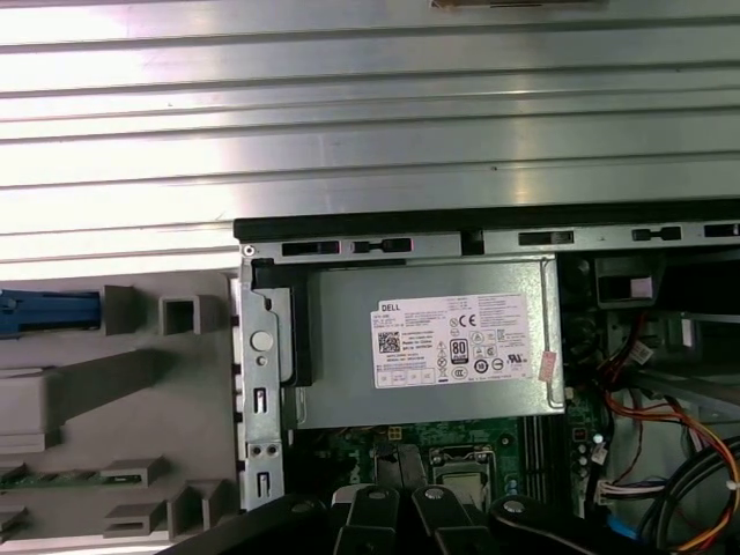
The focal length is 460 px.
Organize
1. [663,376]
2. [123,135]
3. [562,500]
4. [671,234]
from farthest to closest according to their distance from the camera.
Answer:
[123,135]
[562,500]
[663,376]
[671,234]

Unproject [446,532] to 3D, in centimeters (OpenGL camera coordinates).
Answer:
(1.6, -5.1, -9.2)

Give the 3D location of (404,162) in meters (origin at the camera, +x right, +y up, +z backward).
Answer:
(0.029, 0.102, -0.387)

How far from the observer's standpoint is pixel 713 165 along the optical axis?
0.39 m

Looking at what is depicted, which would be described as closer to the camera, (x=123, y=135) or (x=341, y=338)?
(x=341, y=338)

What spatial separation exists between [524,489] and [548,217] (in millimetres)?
243

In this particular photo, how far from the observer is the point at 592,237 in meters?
0.22

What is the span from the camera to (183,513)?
337 millimetres

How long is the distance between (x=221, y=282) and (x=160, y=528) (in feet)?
0.66

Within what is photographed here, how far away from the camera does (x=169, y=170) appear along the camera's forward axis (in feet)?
1.25

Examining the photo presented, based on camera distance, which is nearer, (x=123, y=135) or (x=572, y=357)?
(x=572, y=357)

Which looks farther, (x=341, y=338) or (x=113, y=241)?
(x=113, y=241)

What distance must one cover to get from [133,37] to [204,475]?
371 millimetres

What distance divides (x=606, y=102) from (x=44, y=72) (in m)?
0.48

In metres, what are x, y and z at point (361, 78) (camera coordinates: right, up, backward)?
(-0.008, 0.175, -0.388)

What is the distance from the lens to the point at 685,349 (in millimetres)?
371

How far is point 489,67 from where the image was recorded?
0.39m

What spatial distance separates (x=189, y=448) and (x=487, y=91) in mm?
388

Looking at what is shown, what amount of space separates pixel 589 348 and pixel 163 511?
361 mm

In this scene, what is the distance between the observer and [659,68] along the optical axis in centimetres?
39.5

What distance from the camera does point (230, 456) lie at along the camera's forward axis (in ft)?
1.21

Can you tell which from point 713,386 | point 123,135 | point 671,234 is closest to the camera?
point 671,234

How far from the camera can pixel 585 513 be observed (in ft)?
1.15
